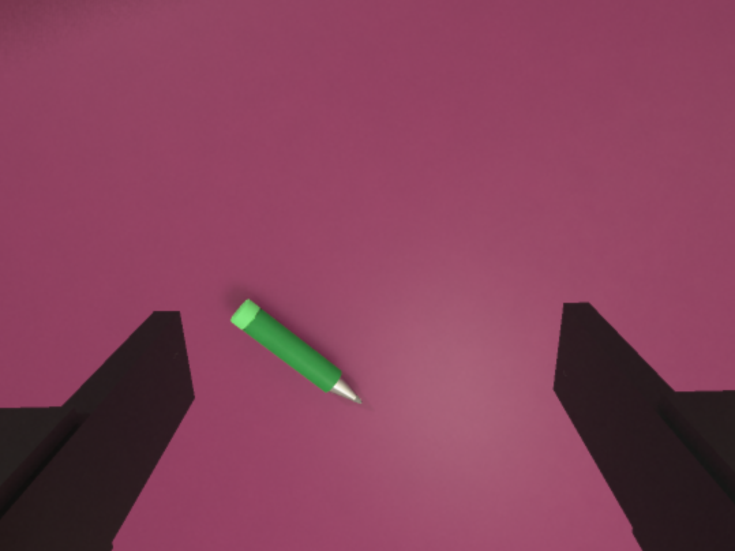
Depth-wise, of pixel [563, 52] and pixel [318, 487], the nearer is pixel [563, 52].
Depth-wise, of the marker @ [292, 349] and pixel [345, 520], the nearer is the marker @ [292, 349].
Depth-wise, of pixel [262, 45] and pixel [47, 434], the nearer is pixel [47, 434].
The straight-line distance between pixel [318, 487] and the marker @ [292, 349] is 0.115 metres.
